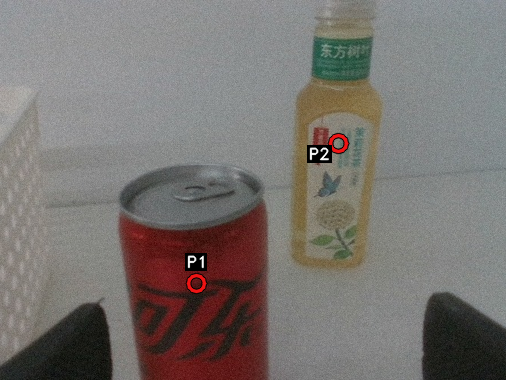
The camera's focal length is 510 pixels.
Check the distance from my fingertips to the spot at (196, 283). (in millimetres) 59mm
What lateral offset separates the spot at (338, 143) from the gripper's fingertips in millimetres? right by 58mm
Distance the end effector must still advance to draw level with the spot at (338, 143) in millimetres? 239mm
